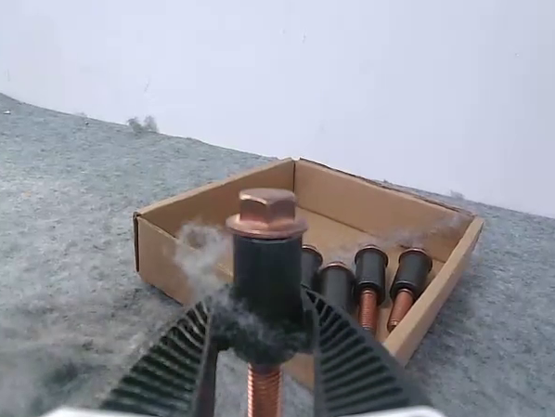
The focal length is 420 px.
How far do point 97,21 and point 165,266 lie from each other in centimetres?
39.1

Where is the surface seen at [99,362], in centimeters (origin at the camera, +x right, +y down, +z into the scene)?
(-8.1, 7.0, 19.5)

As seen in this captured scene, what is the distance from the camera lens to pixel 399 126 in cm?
39.5

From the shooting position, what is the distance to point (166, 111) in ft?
1.636

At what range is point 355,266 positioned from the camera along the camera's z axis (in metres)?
0.260

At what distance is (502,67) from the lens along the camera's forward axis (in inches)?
13.49

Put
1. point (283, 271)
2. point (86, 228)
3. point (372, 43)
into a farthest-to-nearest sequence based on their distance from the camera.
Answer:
point (372, 43) > point (86, 228) > point (283, 271)

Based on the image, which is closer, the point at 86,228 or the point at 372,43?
the point at 86,228

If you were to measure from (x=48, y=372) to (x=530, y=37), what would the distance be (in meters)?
0.393

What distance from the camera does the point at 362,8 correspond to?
372 mm

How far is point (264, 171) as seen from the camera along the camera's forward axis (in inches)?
12.46

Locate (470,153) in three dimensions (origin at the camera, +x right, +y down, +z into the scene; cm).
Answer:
(17.7, -5.0, 37.8)

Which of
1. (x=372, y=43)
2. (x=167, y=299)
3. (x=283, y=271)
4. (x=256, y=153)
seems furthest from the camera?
(x=256, y=153)

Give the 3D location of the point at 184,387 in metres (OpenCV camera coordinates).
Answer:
(-0.019, 0.036, 0.085)

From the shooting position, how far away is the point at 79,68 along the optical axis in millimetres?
528

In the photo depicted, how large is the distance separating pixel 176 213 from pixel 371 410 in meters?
0.194

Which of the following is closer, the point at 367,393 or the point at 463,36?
the point at 367,393

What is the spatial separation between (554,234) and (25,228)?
408 mm

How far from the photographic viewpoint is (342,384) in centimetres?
8.5

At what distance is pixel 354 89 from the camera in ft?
1.310

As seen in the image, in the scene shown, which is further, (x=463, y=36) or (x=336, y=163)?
(x=336, y=163)

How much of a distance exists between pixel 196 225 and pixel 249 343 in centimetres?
16.8

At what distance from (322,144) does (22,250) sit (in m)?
0.279
